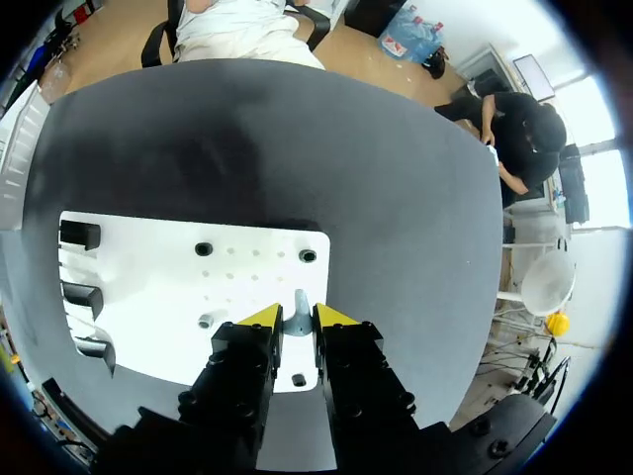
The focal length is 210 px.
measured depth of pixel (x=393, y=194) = 0.20m
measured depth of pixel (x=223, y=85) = 0.16m
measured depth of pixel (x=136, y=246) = 0.14m
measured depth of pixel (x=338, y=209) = 0.18m
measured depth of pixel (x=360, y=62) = 1.08m
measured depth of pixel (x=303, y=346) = 0.17m
